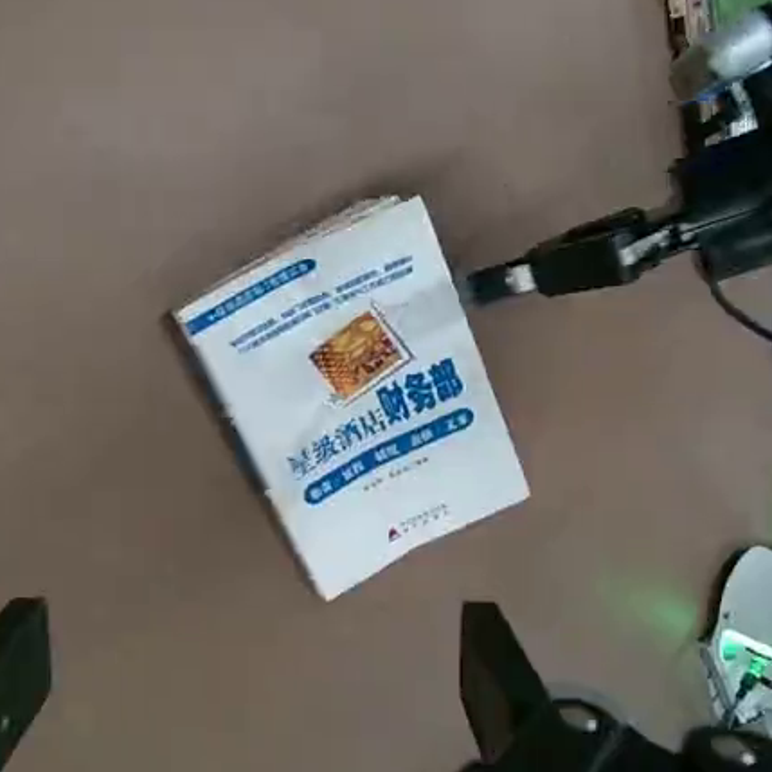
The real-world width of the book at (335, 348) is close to 16.9 cm.
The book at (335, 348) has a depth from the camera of 45.6 cm.
